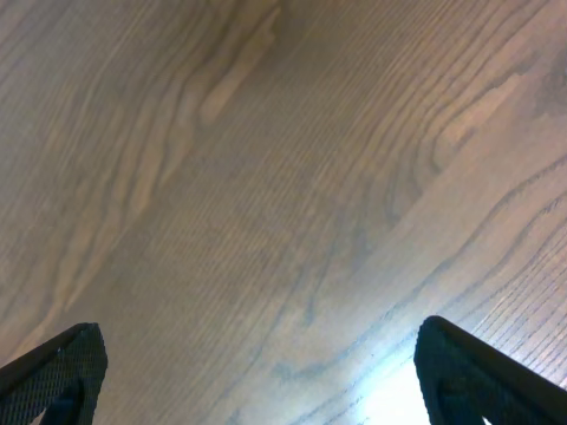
Question: So which is further, the point at x=216, y=21 or the point at x=466, y=342? Tell me briefly.
Answer: The point at x=216, y=21 is further.

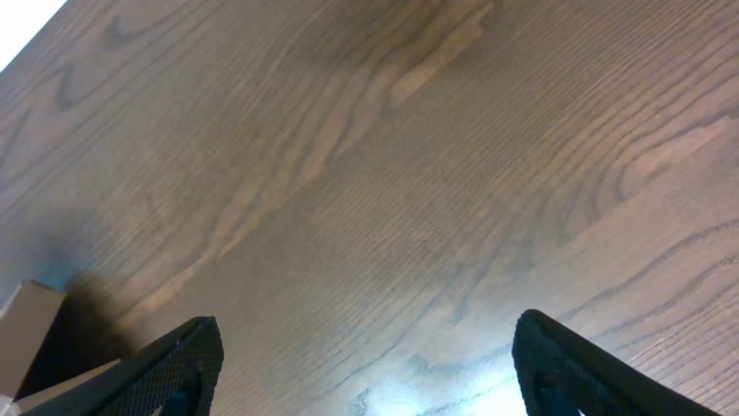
Question: So which is further, the point at x=270, y=386 or the point at x=642, y=245? Tell me briefly.
Answer: The point at x=270, y=386 is further.

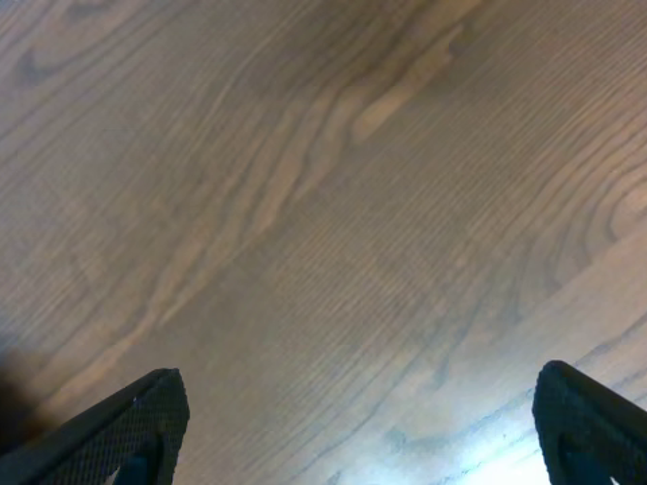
Question: So which is further, the point at x=243, y=383 or the point at x=605, y=231? Tell me briefly.
Answer: The point at x=243, y=383 is further.

